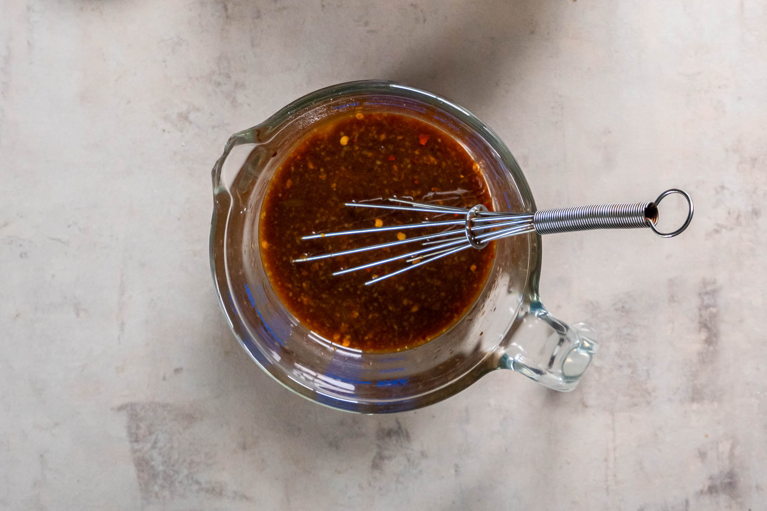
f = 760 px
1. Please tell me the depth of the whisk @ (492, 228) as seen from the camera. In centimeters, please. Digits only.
31.9
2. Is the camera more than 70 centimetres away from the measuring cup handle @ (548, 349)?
No.
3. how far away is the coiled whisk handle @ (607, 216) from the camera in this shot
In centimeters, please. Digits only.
24.1
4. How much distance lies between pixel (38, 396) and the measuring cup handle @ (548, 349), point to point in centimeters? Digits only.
25.5
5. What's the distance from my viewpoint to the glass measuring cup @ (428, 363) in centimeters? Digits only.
34.3
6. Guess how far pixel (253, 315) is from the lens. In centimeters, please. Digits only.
33.8
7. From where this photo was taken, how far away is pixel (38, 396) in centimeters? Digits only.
38.6
